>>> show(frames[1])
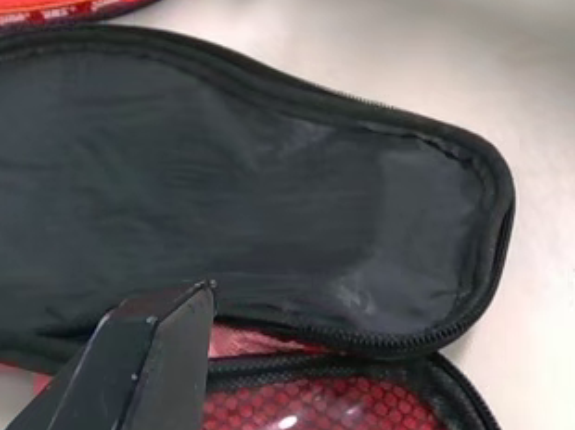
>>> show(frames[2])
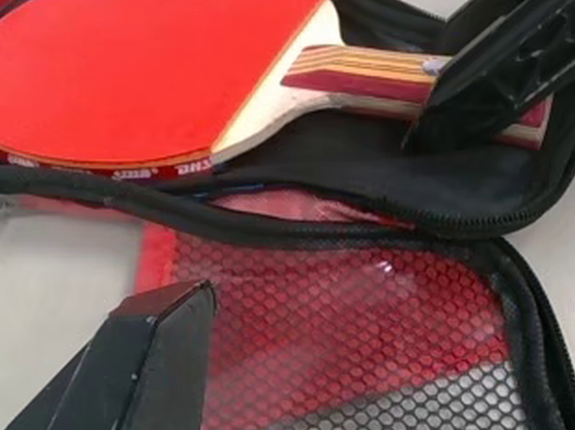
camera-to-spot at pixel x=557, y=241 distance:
22.3 cm
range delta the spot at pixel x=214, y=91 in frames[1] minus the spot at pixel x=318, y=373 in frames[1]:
11.0 cm
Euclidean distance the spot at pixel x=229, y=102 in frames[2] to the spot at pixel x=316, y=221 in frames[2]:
7.1 cm
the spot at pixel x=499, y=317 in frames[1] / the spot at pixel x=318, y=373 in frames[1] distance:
5.9 cm
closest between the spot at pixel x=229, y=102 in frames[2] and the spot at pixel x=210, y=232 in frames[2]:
the spot at pixel x=210, y=232 in frames[2]
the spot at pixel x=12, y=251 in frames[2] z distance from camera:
24.2 cm
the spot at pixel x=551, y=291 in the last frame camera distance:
21.0 cm
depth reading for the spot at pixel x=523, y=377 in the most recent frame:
18.5 cm
